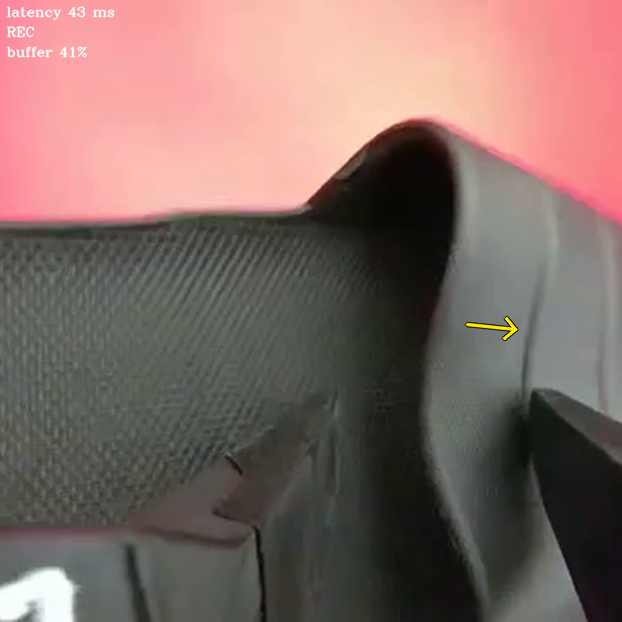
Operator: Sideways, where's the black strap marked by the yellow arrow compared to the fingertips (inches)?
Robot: right: 0.6
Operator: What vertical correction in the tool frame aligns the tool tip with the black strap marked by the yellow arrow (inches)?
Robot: up: 0.6
